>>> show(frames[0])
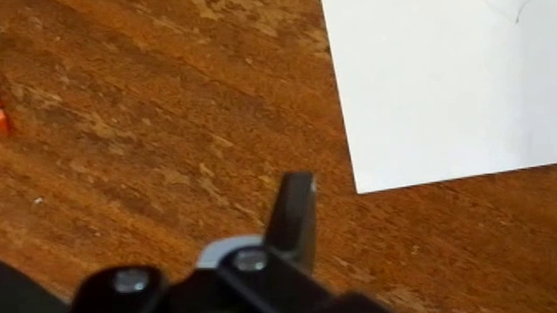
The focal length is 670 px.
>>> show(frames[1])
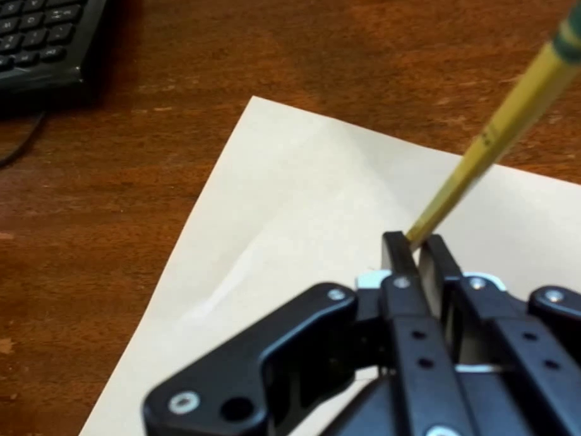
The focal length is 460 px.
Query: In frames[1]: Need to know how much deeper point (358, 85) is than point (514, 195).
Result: 5.1 cm
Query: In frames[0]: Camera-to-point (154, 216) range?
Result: 42.3 cm
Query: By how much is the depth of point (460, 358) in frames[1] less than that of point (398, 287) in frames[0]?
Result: 27.2 cm
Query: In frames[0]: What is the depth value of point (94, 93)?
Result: 41.8 cm
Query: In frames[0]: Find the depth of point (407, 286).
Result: 39.6 cm
